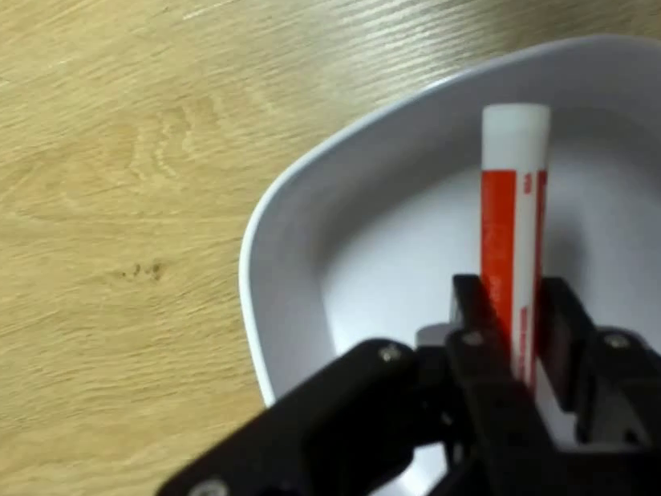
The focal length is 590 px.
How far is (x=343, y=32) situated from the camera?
0.846 ft

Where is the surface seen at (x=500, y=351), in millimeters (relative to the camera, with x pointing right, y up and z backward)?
(37, -23, -126)

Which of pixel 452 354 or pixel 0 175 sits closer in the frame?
pixel 452 354

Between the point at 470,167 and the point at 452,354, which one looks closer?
the point at 452,354

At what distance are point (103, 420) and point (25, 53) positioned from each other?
0.185m

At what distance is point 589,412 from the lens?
0.122 metres

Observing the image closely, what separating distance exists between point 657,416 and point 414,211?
0.163 m

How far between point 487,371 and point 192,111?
8.30 inches

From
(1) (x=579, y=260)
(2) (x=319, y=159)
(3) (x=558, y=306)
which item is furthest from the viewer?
(1) (x=579, y=260)

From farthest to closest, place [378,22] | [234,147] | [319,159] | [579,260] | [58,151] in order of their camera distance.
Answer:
1. [58,151]
2. [234,147]
3. [378,22]
4. [579,260]
5. [319,159]

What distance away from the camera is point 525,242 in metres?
0.152

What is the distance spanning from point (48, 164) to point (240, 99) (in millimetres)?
106

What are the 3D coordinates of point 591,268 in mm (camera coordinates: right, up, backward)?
(105, -8, -227)

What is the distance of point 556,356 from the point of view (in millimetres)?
144

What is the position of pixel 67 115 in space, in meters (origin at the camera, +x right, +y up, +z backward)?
(-0.126, 0.064, -0.303)

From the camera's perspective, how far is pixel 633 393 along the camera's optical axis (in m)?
0.097

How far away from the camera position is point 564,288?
0.153 meters

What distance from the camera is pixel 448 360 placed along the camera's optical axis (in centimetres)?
12.1

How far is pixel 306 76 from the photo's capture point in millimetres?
264

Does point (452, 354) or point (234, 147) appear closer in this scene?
point (452, 354)

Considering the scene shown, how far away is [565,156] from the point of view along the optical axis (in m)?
0.228

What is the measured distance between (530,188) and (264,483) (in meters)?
0.102

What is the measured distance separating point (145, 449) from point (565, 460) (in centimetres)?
24.7
